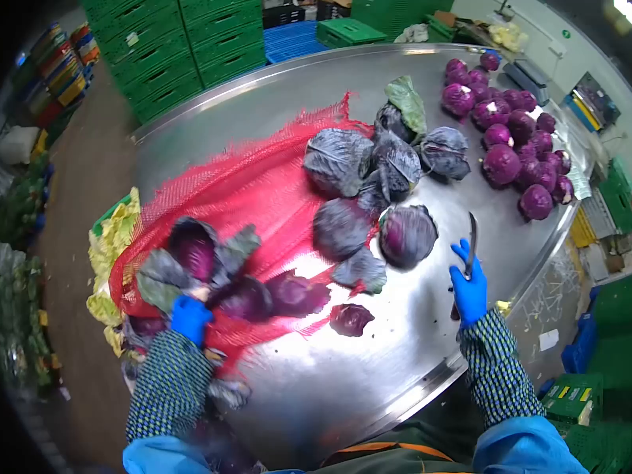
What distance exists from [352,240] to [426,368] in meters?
0.344

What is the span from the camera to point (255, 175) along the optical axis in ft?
1.889

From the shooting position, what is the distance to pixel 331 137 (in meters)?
0.461

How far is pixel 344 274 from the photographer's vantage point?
1.634 feet

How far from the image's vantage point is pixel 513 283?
50.9 centimetres

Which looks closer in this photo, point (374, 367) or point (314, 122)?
point (374, 367)

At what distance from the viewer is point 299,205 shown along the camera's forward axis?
563 millimetres

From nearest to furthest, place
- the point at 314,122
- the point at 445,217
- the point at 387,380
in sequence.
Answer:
1. the point at 387,380
2. the point at 445,217
3. the point at 314,122

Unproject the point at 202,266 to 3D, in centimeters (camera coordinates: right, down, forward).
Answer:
(-25.7, 6.5, 50.2)

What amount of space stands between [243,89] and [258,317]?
2.487ft

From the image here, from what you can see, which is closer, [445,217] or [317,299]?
[317,299]

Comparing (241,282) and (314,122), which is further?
(314,122)

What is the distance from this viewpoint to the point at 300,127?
0.630 m

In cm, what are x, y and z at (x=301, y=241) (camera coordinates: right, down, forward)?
(-3.2, 0.9, 52.5)

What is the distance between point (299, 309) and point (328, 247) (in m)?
0.132

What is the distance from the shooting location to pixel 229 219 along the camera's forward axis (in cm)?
54.7

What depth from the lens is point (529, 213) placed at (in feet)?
1.794

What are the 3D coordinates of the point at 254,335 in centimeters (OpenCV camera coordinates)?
(-12.3, 19.0, 43.4)

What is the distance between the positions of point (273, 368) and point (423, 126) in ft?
2.179

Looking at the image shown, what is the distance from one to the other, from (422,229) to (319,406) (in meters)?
0.429

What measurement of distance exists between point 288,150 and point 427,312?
51.8 centimetres

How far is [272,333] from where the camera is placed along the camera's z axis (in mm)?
445

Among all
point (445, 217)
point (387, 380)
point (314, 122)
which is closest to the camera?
point (387, 380)
